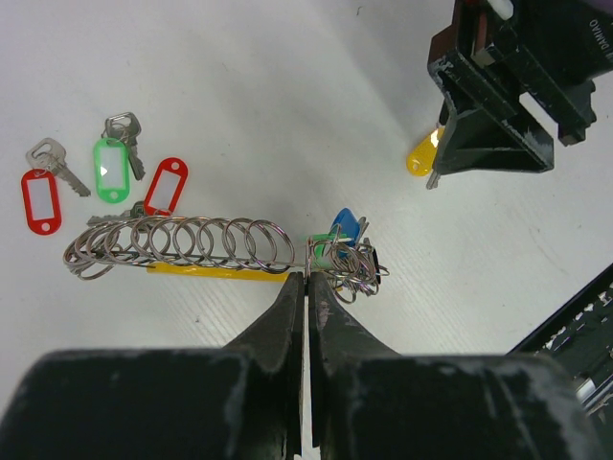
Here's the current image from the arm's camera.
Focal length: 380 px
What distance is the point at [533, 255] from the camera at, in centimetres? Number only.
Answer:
31.8
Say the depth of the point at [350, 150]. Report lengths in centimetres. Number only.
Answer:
30.3
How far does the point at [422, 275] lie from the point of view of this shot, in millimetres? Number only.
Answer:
304
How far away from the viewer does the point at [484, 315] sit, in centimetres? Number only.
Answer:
30.9
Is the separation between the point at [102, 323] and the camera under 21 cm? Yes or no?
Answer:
no
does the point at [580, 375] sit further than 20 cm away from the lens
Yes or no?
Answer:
yes
